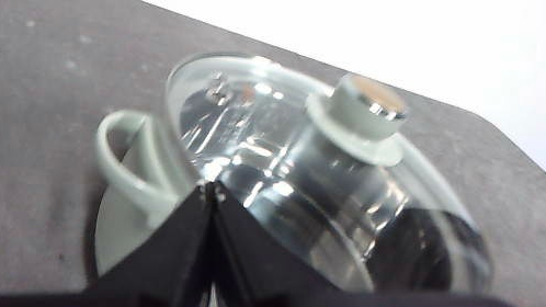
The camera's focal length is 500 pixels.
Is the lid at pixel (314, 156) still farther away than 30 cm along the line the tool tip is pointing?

no

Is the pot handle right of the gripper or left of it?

left

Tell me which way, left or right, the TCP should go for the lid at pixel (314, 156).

right

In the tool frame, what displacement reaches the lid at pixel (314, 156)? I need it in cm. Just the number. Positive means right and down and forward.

[+7.4, +9.3, +20.5]

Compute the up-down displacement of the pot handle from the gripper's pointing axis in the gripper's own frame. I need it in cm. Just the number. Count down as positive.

+6.8

